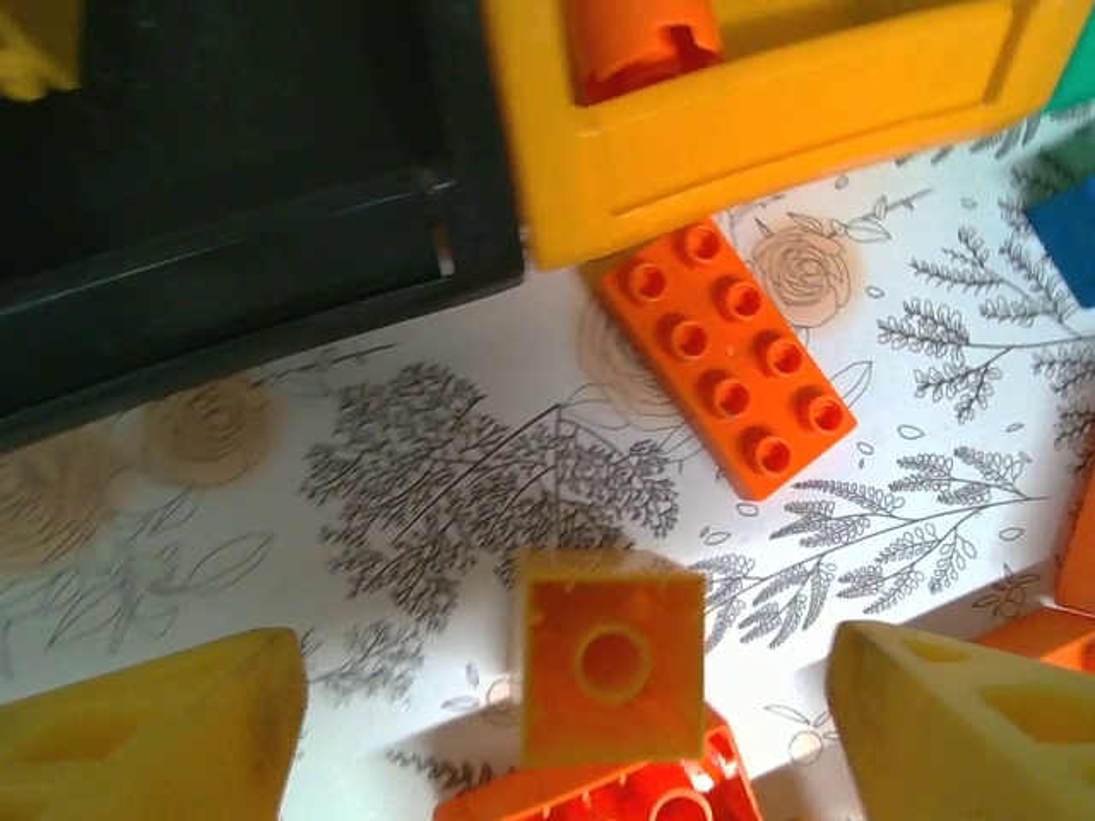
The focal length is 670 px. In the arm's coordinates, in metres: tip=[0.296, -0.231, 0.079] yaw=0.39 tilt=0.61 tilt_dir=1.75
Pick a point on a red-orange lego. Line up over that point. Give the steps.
Red-orange lego: pixel (599, 791)
Going straight down, the gripper lands at: (548, 629)
Offset right in the image ≈ 0.013 m
Offset up in the image ≈ -0.037 m
Image right, in the arm's axes = (cos(yaw), sin(yaw)) = (cos(0.39), sin(0.39)) = (0.925, 0.380)
Image up, in the arm's axes = (-sin(yaw), cos(yaw)) = (-0.380, 0.925)
Move = offset right · image right + offset up · image up = 0.013 · (0.925, 0.380) + (-0.037) · (-0.380, 0.925) = (0.026, -0.029) m
Target = tip + move = (0.296, -0.231) + (0.026, -0.029) = (0.322, -0.260) m
Length of the move = √(0.026² + (-0.029)²) = 0.039 m
Lined up before the move (within 0.02 m)? 0.039 ≥ 0.02, so no
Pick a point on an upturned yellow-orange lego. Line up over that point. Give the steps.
Upturned yellow-orange lego: pixel (608, 659)
Going straight down, the gripper lands at: (548, 629)
Offset right in the image ≈ 0.011 m
Offset up in the image ≈ -0.005 m
Image right, in the arm's axes = (cos(yaw), sin(yaw)) = (cos(0.39), sin(0.39)) = (0.925, 0.380)
Image up, in the arm's axes = (-sin(yaw), cos(yaw)) = (-0.380, 0.925)
Move = offset right · image right + offset up · image up = 0.011 · (0.925, 0.380) + (-0.005) · (-0.380, 0.925) = (0.012, 0.000) m
Target = tip + move = (0.296, -0.231) + (0.012, 0.000) = (0.308, -0.231) m
Length of the move = √(0.012² + 0.000²) = 0.012 m
Lined up before the move (within 0.02 m)? 0.012 < 0.02, so yes
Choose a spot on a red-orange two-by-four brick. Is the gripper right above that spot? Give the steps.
Red-orange two-by-four brick: pixel (728, 360)
Going straight down, the gripper lands at: (548, 629)
Offset right in the image ≈ 0.046 m
Offset up in the image ≈ 0.054 m
Image right, in the arm's axes = (cos(yaw), sin(yaw)) = (cos(0.39), sin(0.39)) = (0.925, 0.380)
Image up, in the arm's axes = (-sin(yaw), cos(yaw)) = (-0.380, 0.925)
Move = offset right · image right + offset up · image up = 0.046 · (0.925, 0.380) + 0.054 · (-0.380, 0.925) = (0.022, 0.067) m
Target = tip + move = (0.296, -0.231) + (0.022, 0.067) = (0.318, -0.164) m
Length of the move = √(0.022² + 0.067²) = 0.071 m
Lined up (within 0.02 m)? 0.071 ≥ 0.02, so no
